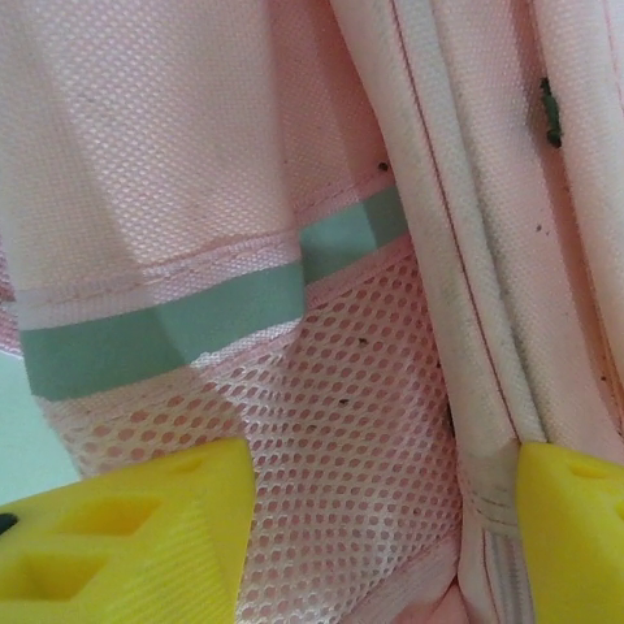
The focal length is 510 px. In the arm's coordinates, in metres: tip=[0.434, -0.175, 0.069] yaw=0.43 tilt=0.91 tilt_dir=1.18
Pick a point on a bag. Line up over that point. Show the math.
Bag: pixel (198, 161)
Spot straight below the gripper: (354, 459)
Error right in the picture ~ -0.036 m
Error up in the picture ~ 0.051 m
Picture right, in the arm's axes = (cos(yaw), sin(yaw)) = (cos(0.43), sin(0.43)) = (0.909, 0.417)
Picture up, in the arm's axes = (-sin(yaw), cos(yaw)) = (-0.417, 0.909)
Move = error right * picture right + error up * picture up = -0.036 * (0.909, 0.417) + 0.051 * (-0.417, 0.909) = (-0.054, 0.031) m
New position = tip + move = (0.434, -0.175) + (-0.054, 0.031) = (0.380, -0.144) m
Length of the move = sqrt((-0.054)**2 + 0.031**2) = 0.062 m
Lined up before moving (within 0.02 m)? 0.062 >= 0.02, so no
